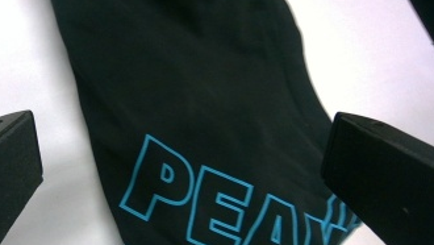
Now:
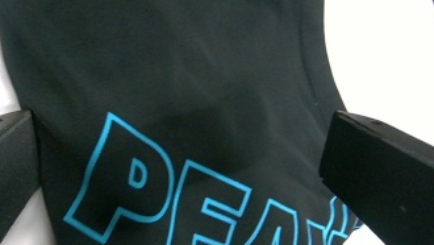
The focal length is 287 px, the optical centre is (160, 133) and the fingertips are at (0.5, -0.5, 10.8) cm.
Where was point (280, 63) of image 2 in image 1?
[271, 95]
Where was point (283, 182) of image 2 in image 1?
[280, 182]
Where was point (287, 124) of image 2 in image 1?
[281, 140]
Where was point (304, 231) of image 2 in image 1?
[303, 221]
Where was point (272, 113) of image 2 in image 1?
[268, 132]
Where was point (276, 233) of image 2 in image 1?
[277, 221]
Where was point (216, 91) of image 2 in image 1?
[220, 117]
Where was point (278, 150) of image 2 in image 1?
[274, 159]
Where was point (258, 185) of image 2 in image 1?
[258, 183]
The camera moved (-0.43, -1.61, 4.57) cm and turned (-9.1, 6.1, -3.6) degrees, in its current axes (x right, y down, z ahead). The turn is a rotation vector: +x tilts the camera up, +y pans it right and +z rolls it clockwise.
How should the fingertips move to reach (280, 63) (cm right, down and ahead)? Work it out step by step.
Match in image 1: (271, 95)
Lens distortion: small
Without the rotation = (271, 95) rotated by (9.1, -6.1, 3.6) degrees = (244, 56)
Parallax in x = 244 - 280 = -36 px
Pixels from centre = 244 - 160 = 84 px
Depth = (focal length * move right - pixels from centre * move ahead) / parallax = (287 * (-0.43) - 84 * 4.57) / (-36) = (-123.41 - 383.88) / (-36) = -507.29 / (-36) = 14.1 cm
Right of the camera = (x - centre x) * depth / focal length = (280 - 160) * 14.1 / 287 = 5.9 cm
Down from the camera = (y - centre y) * depth / focal length = (63 - 133) * 14.1 / 287 = -3.4 cm
Offset = (right, down, depth) - fingertips = (5.9, -3.4, 14.1) - (0.5, -0.5, 10.8) = (5.4, -2.9, 3.3) cm
Between the fingers? no
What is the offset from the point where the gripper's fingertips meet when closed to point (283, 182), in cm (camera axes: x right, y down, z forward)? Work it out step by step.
Match in image 1: (280, 182)
Lens distortion: small
Without the rotation = (280, 182) rotated by (9.1, -6.1, 3.6) degrees = (242, 141)
Parallax in x = 242 - 283 = -41 px
Pixels from centre = 242 - 160 = 82 px
Depth = (focal length * move right - pixels from centre * move ahead) / parallax = (287 * (-0.43) - 82 * 4.57) / (-41) = (-123.41 - 374.74) / (-41) = -498.15 / (-41) = 12.1 cm
Right of the camera = (x - centre x) * depth / focal length = (283 - 160) * 12.1 / 287 = 5.2 cm
Down from the camera = (y - centre y) * depth / focal length = (182 - 133) * 12.1 / 287 = 2.1 cm
Offset = (right, down, depth) - fingertips = (5.2, 2.1, 12.1) - (0.5, -0.5, 10.8) = (4.7, 2.6, 1.3) cm
Between the fingers? no
